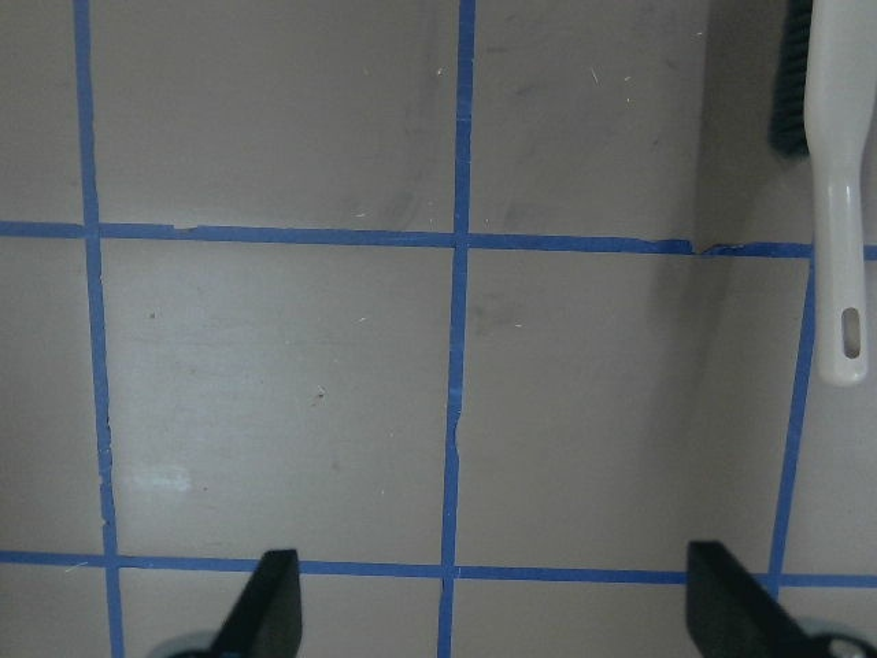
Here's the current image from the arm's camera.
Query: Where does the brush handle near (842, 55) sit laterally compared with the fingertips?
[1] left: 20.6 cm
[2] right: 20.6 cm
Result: 2
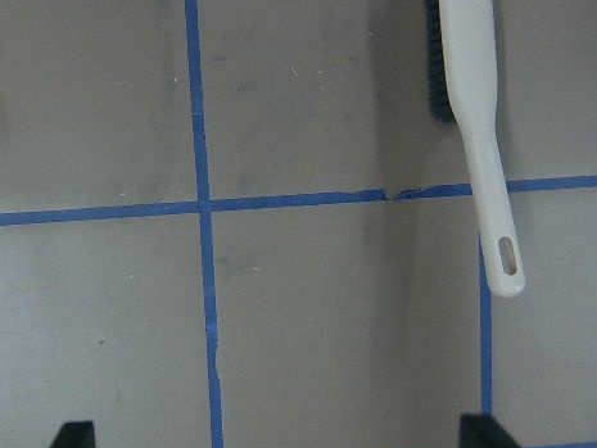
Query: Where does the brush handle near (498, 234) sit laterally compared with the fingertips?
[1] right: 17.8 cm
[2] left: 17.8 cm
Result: 1
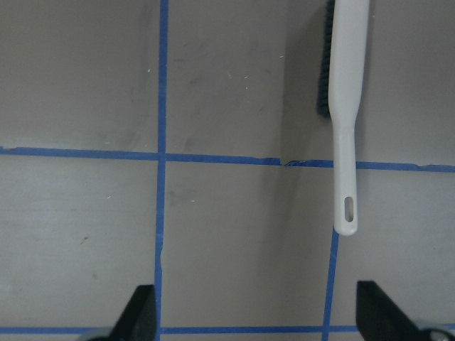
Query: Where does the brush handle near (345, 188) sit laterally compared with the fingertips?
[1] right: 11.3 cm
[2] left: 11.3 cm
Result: 1
